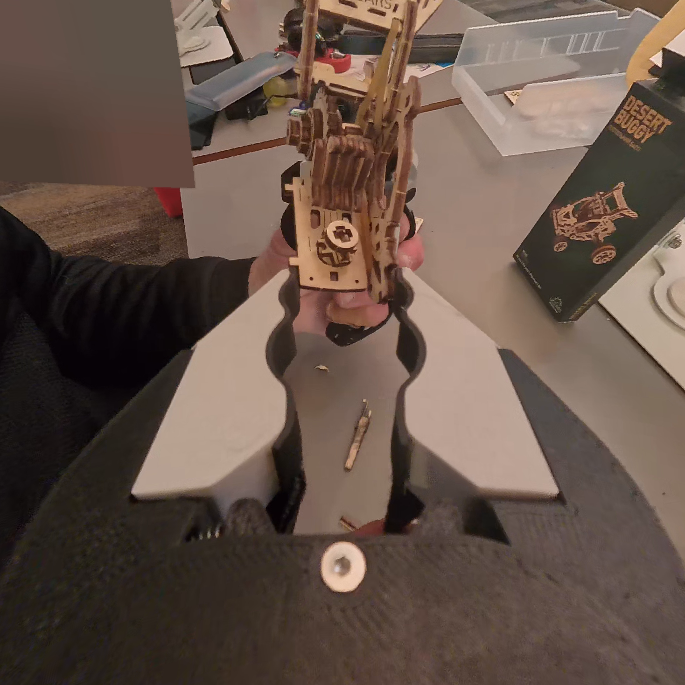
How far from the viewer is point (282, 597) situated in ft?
0.164

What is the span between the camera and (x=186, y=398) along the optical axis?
0.265 feet

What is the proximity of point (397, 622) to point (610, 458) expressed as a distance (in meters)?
0.049

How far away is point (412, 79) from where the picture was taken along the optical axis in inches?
4.74

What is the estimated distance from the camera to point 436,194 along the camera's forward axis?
1.569 feet

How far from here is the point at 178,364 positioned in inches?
3.49

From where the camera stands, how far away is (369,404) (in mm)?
334

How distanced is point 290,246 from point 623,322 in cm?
32.4

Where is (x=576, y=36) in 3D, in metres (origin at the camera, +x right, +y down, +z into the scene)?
(0.378, -0.497, 0.551)

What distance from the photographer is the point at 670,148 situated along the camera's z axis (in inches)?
9.53

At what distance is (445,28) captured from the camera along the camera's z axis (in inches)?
30.59

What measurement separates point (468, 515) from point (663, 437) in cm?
33.3

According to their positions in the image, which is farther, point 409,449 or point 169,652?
point 409,449

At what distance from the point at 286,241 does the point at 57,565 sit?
0.222m

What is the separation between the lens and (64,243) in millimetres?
1482

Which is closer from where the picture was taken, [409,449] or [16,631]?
[16,631]

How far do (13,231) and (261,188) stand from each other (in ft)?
0.980

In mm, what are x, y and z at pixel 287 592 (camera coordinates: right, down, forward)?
(-7, 31, 50)

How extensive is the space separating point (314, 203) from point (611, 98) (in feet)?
1.774

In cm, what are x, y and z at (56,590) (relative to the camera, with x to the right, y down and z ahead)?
(-3.8, 3.2, 5.5)

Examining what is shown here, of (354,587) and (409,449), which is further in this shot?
(409,449)
